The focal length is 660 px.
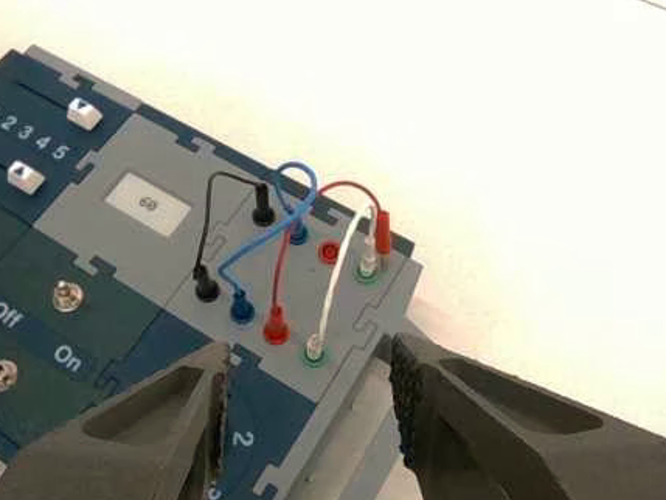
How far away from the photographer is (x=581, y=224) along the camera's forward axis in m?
0.493

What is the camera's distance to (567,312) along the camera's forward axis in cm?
46.1

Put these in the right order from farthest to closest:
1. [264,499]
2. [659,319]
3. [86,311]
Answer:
[659,319] → [86,311] → [264,499]

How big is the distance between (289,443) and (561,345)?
21.2 centimetres

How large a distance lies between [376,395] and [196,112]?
0.270 m

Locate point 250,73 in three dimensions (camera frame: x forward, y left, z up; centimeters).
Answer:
(54.6, 6.9, 14.7)

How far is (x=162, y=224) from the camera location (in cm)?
38.3

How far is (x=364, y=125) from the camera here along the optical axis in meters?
0.525

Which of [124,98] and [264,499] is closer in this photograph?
[264,499]

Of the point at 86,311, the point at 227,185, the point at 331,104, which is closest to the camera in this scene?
the point at 86,311

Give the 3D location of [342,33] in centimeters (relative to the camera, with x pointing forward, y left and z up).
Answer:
(56.8, -0.7, 18.7)

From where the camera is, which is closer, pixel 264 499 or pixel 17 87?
pixel 264 499

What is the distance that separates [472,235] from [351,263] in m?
0.141

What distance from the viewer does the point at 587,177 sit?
510mm

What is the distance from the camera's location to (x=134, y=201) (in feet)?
1.276

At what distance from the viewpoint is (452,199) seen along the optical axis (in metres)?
0.498

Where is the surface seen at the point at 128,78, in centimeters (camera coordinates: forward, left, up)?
(53.9, 17.2, 14.4)

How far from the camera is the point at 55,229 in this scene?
1.240 ft

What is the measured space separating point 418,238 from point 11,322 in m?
0.276

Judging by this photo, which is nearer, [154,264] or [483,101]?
[154,264]

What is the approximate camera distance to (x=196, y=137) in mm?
411

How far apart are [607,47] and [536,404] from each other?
54.3 cm

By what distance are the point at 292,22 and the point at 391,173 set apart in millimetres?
175
